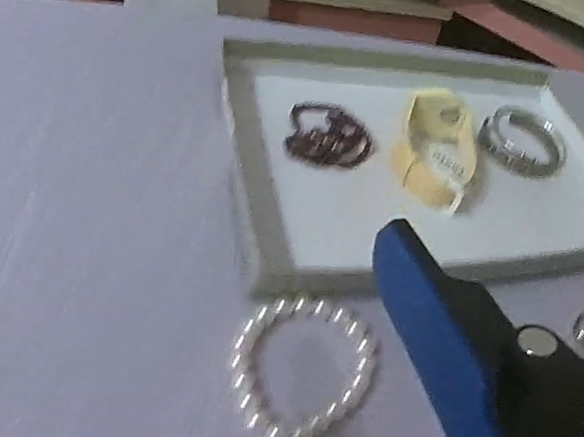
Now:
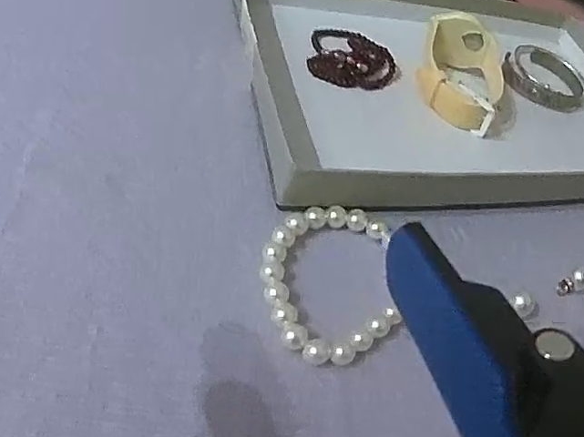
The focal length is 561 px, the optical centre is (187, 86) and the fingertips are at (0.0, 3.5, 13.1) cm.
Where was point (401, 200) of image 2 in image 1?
[367, 283]
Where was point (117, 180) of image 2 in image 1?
[95, 267]
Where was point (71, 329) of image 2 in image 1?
[52, 411]
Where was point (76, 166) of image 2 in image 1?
[56, 250]
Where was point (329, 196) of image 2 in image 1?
[295, 288]
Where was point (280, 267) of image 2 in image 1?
[247, 357]
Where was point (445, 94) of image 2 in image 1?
[417, 175]
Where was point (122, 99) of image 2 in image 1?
[104, 185]
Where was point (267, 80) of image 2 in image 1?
[241, 165]
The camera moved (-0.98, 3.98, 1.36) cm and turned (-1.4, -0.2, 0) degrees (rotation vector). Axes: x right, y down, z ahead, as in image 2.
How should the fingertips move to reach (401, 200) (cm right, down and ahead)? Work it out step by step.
Same point in image 1: (367, 283)
Lens distortion: too large to triangulate
Depth by eye ≈ 23.5 cm
Right of the camera ≈ 9.6 cm
Down from the camera ≈ 5.1 cm
Offset = (right, down, depth) − fingertips = (9.6, 5.1, 23.5) − (0.0, 3.5, 13.1) = (9.6, 1.6, 10.4) cm
Is that point where the fingertips would close? no
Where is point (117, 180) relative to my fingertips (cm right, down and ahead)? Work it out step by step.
Same point in image 1: (95, 267)
Lens distortion: too large to triangulate
Depth by eye ≈ 23.9 cm
Right of the camera = (x − centre x) × depth / focal length = (117 − 187) × 23.9 / 561 = -3.0 cm
Down from the camera = (y − centre y) × depth / focal length = (180 − 86) × 23.9 / 561 = 4.0 cm
Offset = (right, down, depth) − fingertips = (-3.0, 4.0, 23.9) − (0.0, 3.5, 13.1) = (-3.0, 0.5, 10.8) cm
Is that point where the fingertips would close? no
